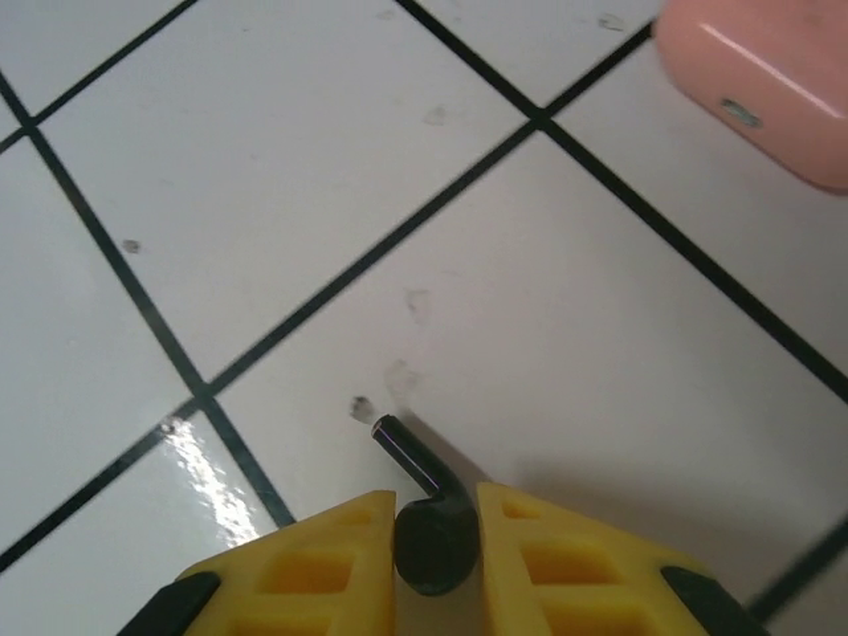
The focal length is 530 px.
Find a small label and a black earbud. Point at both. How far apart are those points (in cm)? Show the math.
Small label: pixel (729, 105), depth ≈ 10.5 cm
Black earbud: pixel (437, 529), depth ≈ 8.9 cm
Offset in the image plane ≈ 9.9 cm
Depth offset = 10.5 - 8.9 = 1.6 cm
Total distance = √(offset in the image plane² + depth offset²) = √(9.9² + 1.6²) = 10.0 cm
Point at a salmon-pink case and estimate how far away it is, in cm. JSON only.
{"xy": [763, 62], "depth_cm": 9.8}
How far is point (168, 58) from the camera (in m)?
0.145
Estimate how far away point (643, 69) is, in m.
0.121
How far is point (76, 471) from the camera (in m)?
0.117
